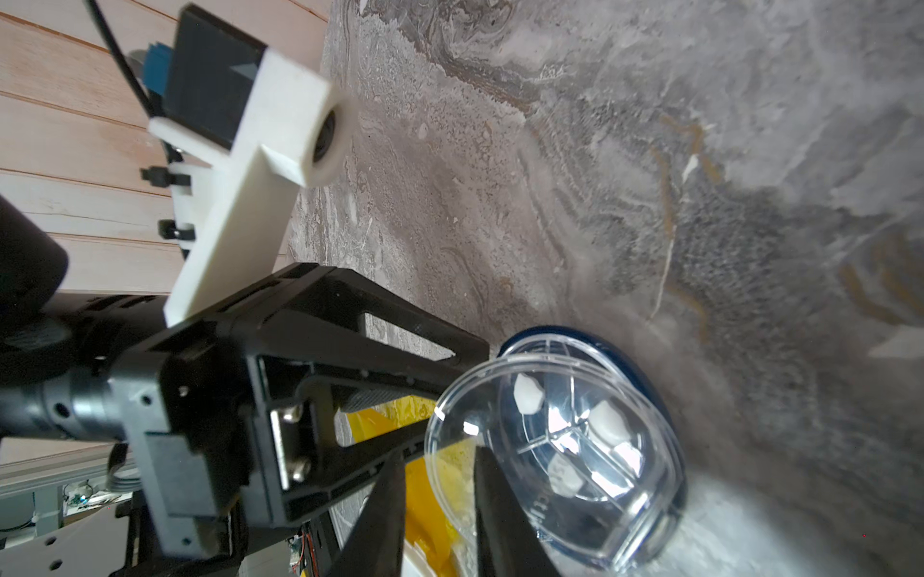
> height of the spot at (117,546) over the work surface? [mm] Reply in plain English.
Relative to the work surface, the height of the spot at (117,546) is 153mm.
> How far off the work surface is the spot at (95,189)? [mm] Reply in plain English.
Relative to the work surface, the height of the spot at (95,189) is 198mm.
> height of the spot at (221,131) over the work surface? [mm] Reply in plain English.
Measured up from the work surface, the spot at (221,131) is at 116mm.
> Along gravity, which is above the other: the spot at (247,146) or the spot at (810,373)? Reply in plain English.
Of the spot at (247,146) and the spot at (810,373), the spot at (247,146) is higher.
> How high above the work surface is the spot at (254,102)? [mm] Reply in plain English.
Measured up from the work surface, the spot at (254,102) is at 109mm.
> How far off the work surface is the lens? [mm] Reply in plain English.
The camera is 125mm above the work surface.
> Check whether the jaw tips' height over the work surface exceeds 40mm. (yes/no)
yes
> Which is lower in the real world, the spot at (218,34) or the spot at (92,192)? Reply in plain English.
The one that's lower is the spot at (218,34).
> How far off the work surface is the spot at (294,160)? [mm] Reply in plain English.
The spot at (294,160) is 99mm above the work surface.
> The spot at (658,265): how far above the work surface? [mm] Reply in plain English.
Relative to the work surface, the height of the spot at (658,265) is 0mm.
